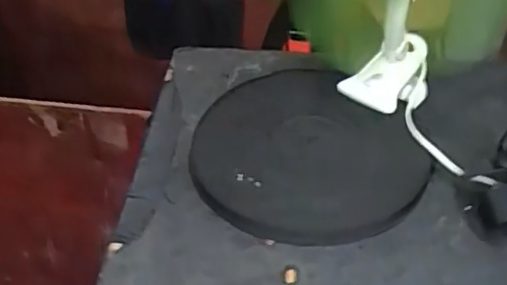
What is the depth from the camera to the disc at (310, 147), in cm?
69.1
